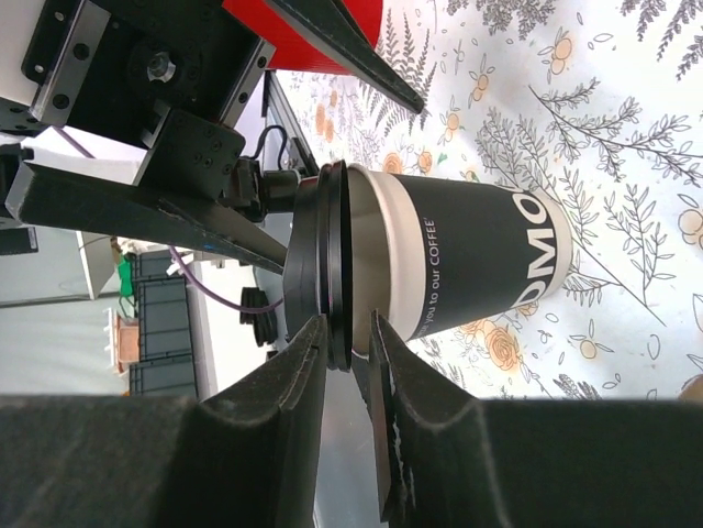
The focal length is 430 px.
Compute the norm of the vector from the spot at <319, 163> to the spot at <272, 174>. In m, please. 0.076 meters
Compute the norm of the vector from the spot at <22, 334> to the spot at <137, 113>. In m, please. 3.309 meters
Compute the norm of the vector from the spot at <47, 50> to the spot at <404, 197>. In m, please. 0.141 meters
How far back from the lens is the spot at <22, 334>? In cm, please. 275.5 centimeters
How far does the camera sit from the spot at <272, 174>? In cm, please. 60.9 centimeters
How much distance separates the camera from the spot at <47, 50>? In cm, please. 15.1 centimeters
